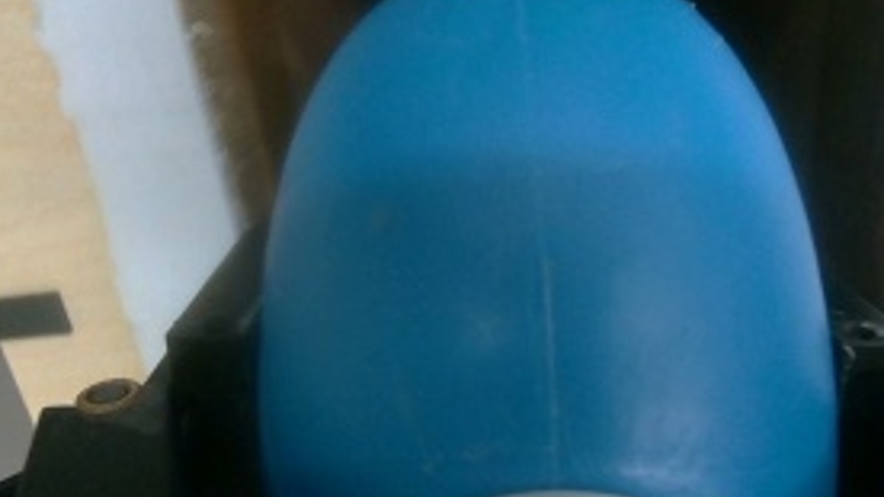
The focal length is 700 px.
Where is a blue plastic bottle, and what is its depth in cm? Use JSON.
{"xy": [546, 315], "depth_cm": 6.4}
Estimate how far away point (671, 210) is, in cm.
6.7
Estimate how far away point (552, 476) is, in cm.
6.1
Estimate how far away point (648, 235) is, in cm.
6.6
